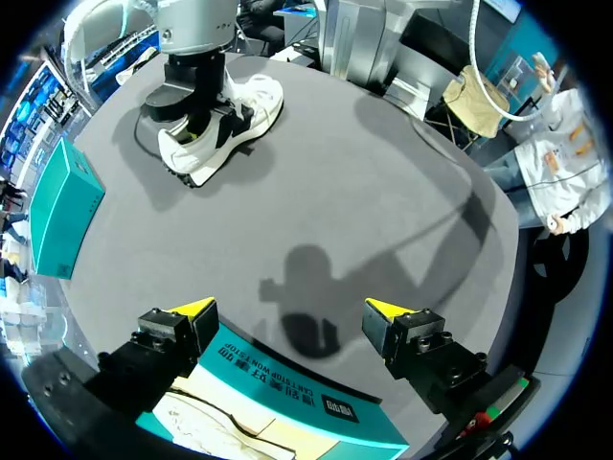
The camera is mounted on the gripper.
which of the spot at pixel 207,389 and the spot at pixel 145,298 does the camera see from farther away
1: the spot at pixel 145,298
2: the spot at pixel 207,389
1
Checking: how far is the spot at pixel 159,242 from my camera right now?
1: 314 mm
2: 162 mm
1
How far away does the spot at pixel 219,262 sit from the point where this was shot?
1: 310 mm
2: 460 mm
1
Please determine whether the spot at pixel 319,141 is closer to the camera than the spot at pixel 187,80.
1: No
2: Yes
1
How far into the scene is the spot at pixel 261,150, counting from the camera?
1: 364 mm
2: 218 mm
1
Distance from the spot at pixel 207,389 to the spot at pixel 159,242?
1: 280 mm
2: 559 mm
1
